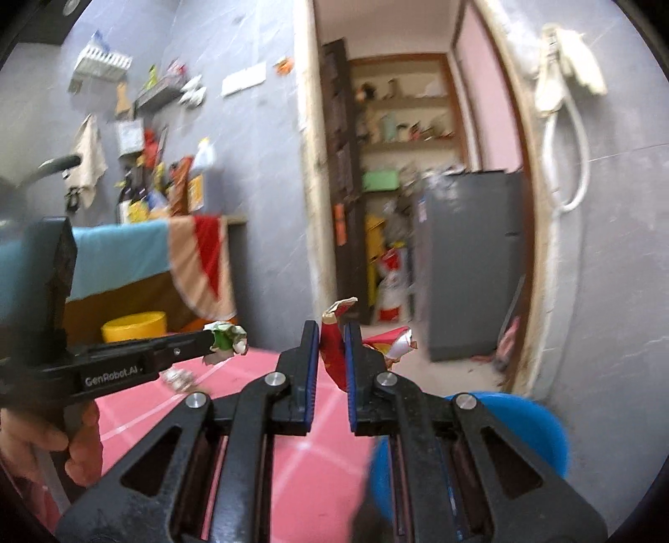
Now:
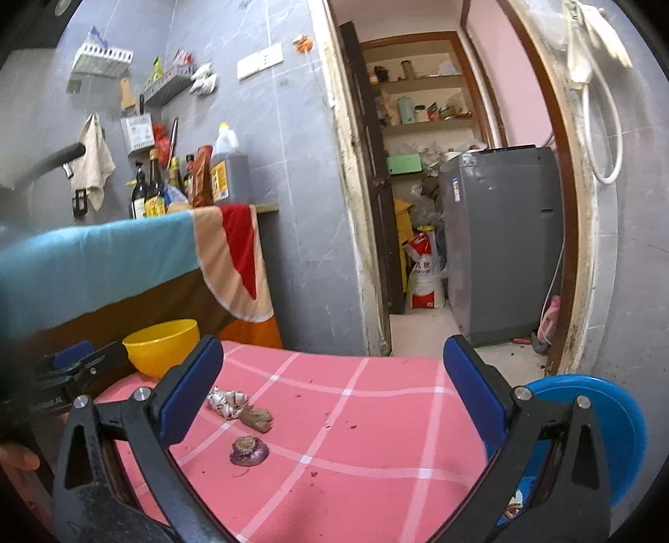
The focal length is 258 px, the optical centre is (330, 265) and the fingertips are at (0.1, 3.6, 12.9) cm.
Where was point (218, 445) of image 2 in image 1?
[165, 410]
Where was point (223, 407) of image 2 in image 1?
[174, 382]
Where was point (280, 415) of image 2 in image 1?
[217, 392]
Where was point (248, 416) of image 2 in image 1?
[193, 391]
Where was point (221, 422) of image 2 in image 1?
[171, 395]
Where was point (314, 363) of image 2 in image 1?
[254, 356]
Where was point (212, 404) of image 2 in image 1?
[166, 379]
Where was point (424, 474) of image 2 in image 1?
[303, 445]
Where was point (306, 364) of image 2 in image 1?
[247, 357]
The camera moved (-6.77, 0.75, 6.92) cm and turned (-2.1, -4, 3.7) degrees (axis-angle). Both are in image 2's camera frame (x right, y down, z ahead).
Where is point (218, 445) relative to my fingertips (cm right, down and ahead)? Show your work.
Match in image 1: (165, 410)
Lens distortion: too large to triangulate
Estimated depth ≈ 19.7 cm
Right of the camera ≈ -11.4 cm
Down from the camera ≈ 18.5 cm
From the fingertips = (right, down, depth) − fingertips = (-11.4, 18.5, 19.7) − (0.1, 3.6, 12.9) = (-11.5, 14.9, 6.8) cm
Between the fingers? no
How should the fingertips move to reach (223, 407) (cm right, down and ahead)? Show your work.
Match in image 1: (174, 382)
Lens distortion: too large to triangulate
Estimated depth ≈ 24.1 cm
Right of the camera ≈ -12.1 cm
Down from the camera ≈ 16.0 cm
From the fingertips = (right, down, depth) − fingertips = (-12.1, 16.0, 24.1) − (0.1, 3.6, 12.9) = (-12.2, 12.4, 11.2) cm
Between the fingers? no
